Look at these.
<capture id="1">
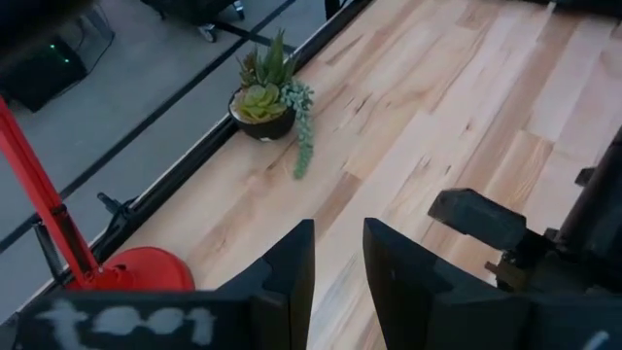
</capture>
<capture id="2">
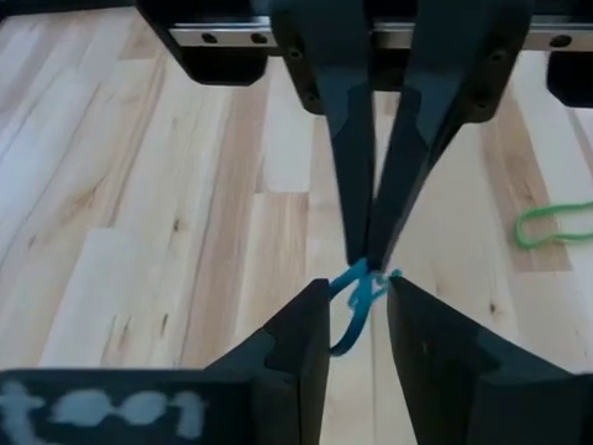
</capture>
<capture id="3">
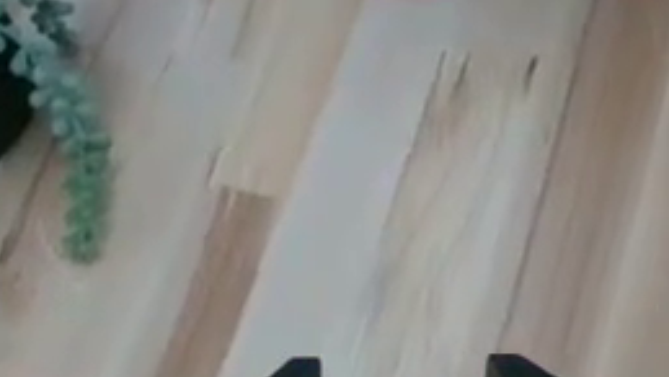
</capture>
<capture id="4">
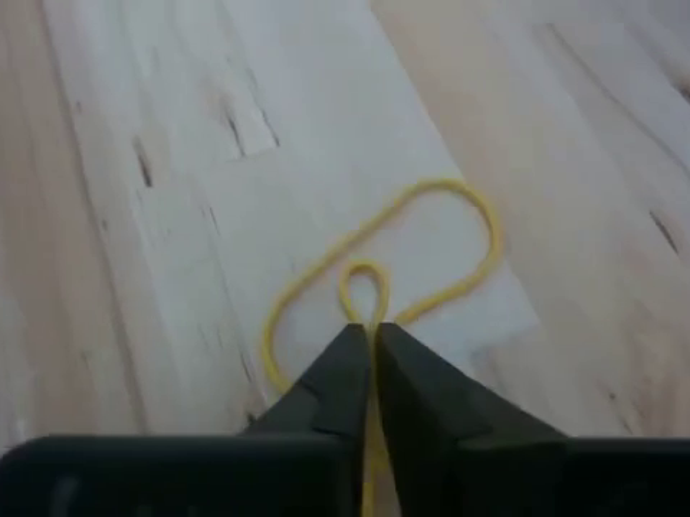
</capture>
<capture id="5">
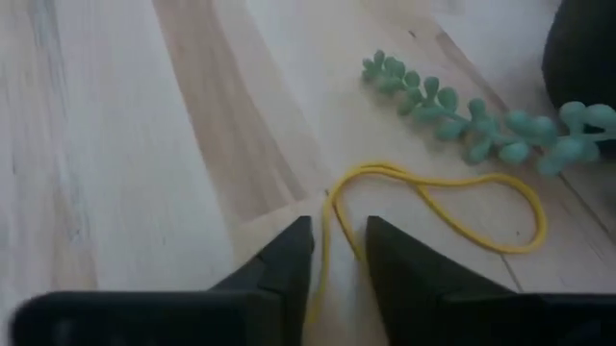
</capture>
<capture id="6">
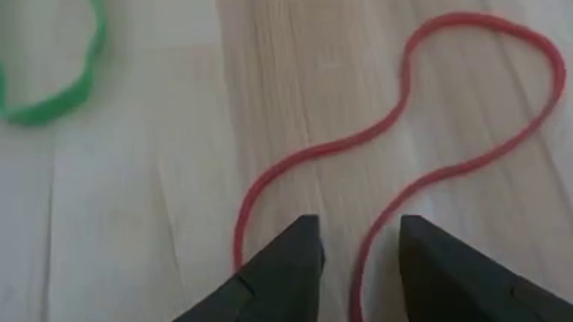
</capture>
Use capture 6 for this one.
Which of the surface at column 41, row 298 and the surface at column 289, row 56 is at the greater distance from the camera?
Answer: The surface at column 289, row 56.
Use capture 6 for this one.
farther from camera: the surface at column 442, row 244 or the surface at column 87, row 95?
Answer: The surface at column 87, row 95.
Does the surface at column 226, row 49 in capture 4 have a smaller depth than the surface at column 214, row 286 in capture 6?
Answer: No.
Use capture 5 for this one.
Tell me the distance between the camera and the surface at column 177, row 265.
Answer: 0.3ft.
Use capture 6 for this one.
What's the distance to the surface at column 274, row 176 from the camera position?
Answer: 0.4ft.
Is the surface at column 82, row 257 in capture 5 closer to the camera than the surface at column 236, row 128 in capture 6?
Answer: Yes.
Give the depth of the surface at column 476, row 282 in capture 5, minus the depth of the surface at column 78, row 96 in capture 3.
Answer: -1.0ft.
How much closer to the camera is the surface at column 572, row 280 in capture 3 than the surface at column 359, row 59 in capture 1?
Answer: 0.9ft.
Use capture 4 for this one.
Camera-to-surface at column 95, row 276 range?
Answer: 0.4ft.
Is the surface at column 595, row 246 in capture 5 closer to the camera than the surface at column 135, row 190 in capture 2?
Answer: Yes.
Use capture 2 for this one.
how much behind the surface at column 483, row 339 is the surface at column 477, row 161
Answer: 0.8ft.
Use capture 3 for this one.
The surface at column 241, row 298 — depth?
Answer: 1.1ft.
